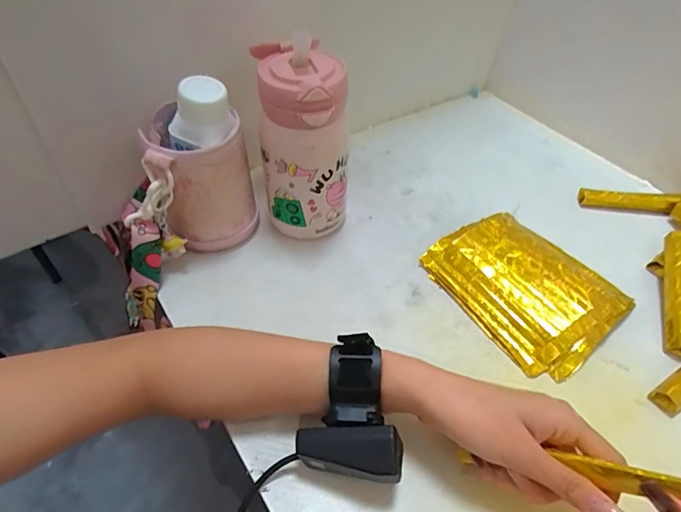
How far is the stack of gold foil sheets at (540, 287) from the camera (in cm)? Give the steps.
Opposite edges: (447, 234), (580, 367)
Real size ≈ 18.1 cm
Size in pixels = √((580 - 447)² + (367 - 234)²) = 188 px
Focal length ≈ 450 px
Distance = focal length · real size / size in pixels = 450 · 18.1 / 188 = 43.3 cm
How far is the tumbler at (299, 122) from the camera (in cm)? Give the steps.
Opposite edges: (296, 33), (317, 237)
Real size ≈ 20.0 cm
Size in pixels = √((317 - 296)² + (237 - 33)²) = 205 px
Distance = focal length · real size / size in pixels = 450 · 20.0 / 205 = 43.9 cm
